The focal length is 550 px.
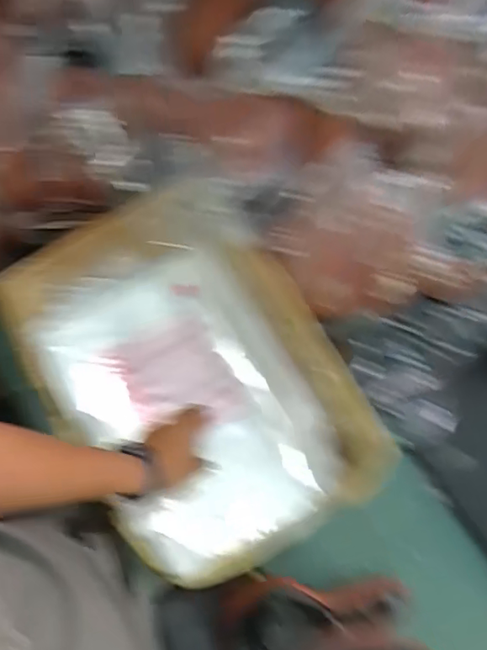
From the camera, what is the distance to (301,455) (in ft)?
2.425

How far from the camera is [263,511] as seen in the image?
0.706 metres

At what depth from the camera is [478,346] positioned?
0.760 metres

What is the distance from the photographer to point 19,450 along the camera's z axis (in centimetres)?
46.8

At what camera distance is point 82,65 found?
29.09 inches

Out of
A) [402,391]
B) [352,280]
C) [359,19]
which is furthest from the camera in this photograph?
[402,391]

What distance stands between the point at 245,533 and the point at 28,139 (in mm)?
570

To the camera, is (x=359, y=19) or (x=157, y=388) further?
(x=157, y=388)

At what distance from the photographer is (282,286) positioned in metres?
0.696

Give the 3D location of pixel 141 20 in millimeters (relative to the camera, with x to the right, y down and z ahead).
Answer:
(-117, -338, 656)

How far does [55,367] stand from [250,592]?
0.401 metres

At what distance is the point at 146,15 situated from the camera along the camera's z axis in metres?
0.641

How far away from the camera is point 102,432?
71.5 cm

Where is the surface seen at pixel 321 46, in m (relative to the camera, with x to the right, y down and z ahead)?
(0.078, -0.284, 0.621)

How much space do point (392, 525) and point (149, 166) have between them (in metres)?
0.568

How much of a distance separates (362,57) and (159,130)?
23.1 cm

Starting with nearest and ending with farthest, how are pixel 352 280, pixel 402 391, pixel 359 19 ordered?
pixel 359 19 < pixel 352 280 < pixel 402 391

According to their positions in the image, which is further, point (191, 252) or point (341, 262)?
point (191, 252)

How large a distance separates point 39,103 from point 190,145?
0.212 meters

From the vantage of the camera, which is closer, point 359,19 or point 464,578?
point 359,19

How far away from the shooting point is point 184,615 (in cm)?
67.2

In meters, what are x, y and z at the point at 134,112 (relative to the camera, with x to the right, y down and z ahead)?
(-0.130, -0.248, 0.674)

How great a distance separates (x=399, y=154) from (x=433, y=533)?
498 millimetres
